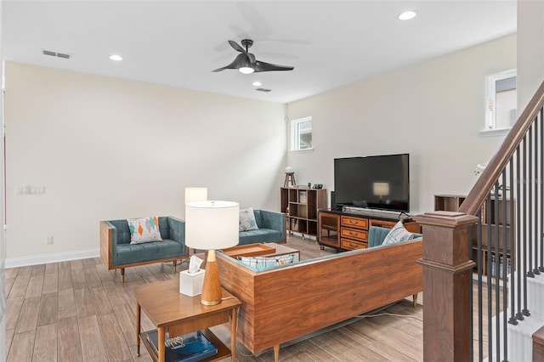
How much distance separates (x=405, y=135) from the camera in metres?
5.02

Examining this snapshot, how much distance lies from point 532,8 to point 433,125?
2667 mm

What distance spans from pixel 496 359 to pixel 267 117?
6.28m

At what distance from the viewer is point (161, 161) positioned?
592 centimetres

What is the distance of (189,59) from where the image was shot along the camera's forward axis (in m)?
4.59

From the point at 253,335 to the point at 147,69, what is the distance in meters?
4.32

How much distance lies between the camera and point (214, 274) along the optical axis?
2.19 meters

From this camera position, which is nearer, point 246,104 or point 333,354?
point 333,354

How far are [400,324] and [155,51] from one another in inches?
166

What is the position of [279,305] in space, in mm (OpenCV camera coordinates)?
(50, 856, 2244)

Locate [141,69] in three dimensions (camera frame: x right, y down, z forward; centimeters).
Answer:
(-200, -171, 500)

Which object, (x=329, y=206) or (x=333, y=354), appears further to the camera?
(x=329, y=206)

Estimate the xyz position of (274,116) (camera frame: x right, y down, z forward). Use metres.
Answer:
(0.05, -1.45, 7.36)

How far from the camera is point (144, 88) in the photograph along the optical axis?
572 centimetres

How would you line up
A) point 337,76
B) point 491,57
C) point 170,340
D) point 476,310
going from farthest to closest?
1. point 337,76
2. point 491,57
3. point 476,310
4. point 170,340

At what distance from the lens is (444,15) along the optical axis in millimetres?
3352

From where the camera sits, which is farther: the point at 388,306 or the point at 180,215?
the point at 180,215

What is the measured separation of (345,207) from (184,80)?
3.56m

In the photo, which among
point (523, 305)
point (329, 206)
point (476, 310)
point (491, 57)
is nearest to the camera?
point (523, 305)

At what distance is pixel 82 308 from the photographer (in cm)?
332

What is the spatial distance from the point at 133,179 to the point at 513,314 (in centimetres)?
544

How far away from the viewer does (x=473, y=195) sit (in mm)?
1289

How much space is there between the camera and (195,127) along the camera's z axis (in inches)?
247
